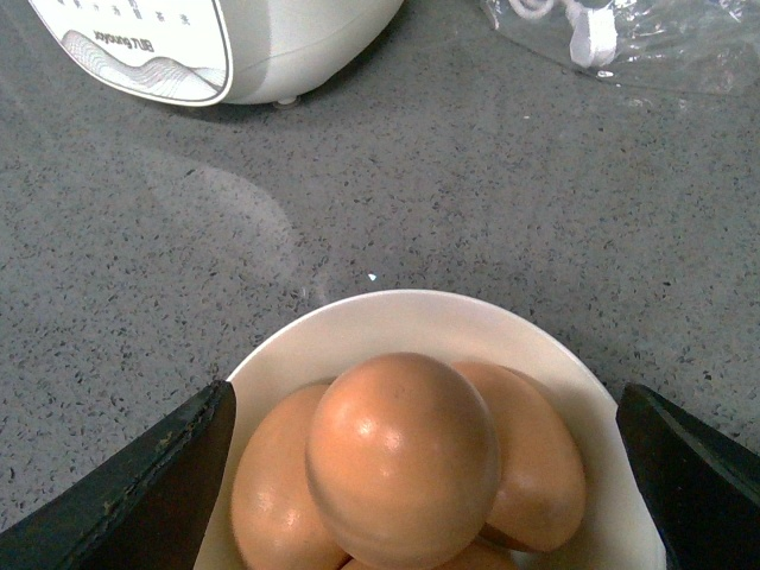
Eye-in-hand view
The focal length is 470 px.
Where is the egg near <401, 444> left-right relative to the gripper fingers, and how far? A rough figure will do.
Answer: Estimate: 4 millimeters left.
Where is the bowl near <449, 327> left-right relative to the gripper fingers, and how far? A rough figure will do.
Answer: Estimate: 13 millimeters right.
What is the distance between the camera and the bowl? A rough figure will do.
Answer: The camera is 148 millimeters from the bowl.
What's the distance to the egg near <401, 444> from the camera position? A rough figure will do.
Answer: Somewhere near 88 millimeters.
